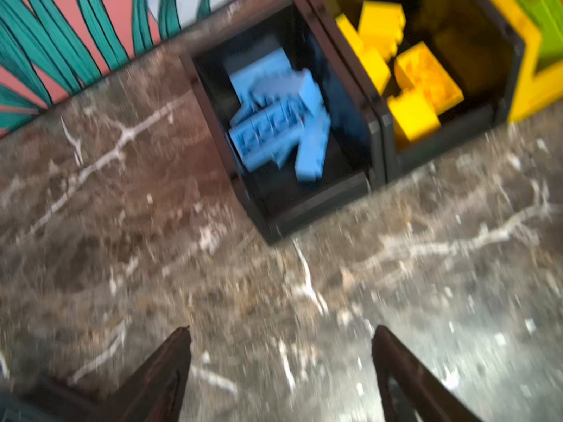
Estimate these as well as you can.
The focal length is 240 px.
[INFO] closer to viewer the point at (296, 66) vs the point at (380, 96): The point at (380, 96).
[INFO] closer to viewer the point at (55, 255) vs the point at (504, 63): The point at (504, 63).
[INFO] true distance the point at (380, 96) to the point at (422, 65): 10.6 centimetres.
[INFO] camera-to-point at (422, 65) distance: 23.8 centimetres.
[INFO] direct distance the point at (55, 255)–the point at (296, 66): 34.9 centimetres.
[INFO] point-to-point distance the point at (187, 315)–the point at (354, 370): 17.3 centimetres.
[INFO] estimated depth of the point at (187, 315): 25.2 centimetres.
